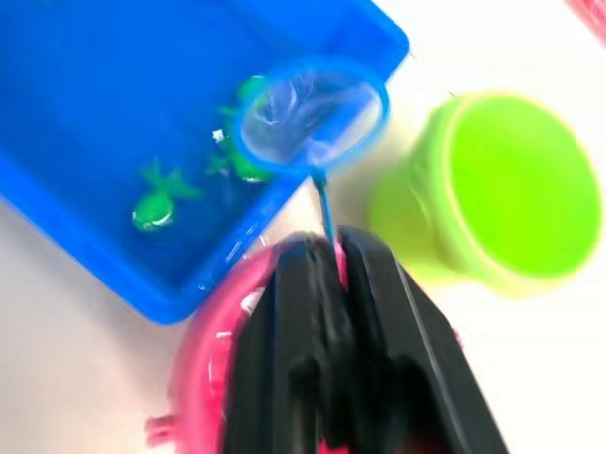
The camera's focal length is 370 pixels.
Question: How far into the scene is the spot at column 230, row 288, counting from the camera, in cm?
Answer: Looks like 15.6 cm.

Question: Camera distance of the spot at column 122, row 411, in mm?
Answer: I'd estimate 195 mm.

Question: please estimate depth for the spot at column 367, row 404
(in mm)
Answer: Approximately 62 mm.

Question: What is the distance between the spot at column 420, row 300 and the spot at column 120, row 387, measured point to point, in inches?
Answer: Somewhere around 7.6 in.

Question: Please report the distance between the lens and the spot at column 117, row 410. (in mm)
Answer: Somewhere near 195 mm.

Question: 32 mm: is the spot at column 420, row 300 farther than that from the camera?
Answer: Yes

